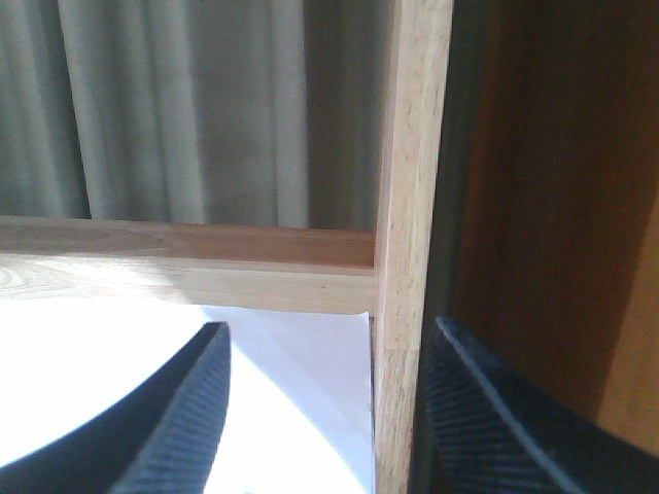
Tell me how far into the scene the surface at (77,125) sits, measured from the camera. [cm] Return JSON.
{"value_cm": 61.0}
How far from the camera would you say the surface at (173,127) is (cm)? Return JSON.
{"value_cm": 61.8}
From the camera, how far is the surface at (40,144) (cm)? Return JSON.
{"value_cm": 61.7}
